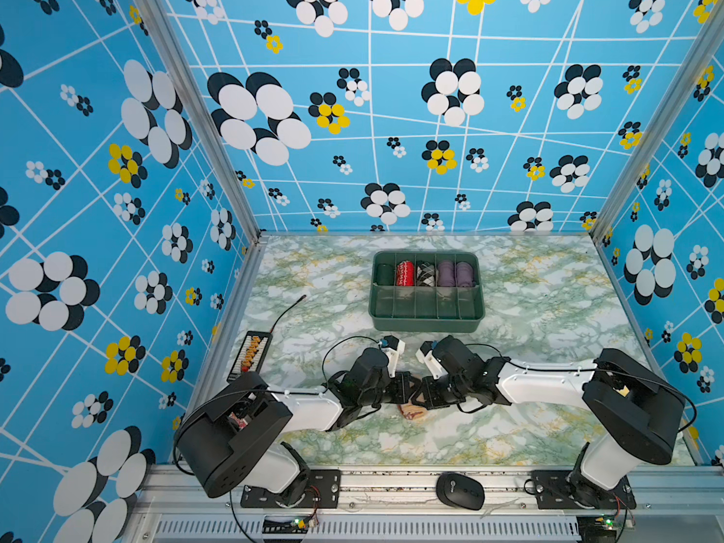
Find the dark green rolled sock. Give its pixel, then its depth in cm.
(385, 273), 105.0 cm
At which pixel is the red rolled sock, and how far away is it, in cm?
(406, 270), 104.9 cm
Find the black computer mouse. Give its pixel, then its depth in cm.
(454, 489), 72.7 cm
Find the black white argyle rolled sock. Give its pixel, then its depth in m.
(425, 271), 1.044 m
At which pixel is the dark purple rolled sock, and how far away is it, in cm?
(464, 270), 104.6 cm
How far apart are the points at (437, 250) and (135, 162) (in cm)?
81.6
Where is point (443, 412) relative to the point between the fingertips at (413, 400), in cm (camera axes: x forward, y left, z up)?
0.2, -7.0, -3.0
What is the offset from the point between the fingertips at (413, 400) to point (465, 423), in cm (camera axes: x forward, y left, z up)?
-1.4, -12.1, -4.8
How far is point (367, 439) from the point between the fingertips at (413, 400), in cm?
13.5
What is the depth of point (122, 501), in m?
0.703
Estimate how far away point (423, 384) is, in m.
0.773
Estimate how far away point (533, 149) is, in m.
1.026
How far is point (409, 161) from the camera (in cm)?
106.4
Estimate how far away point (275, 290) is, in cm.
109.1
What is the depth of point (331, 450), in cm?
80.4
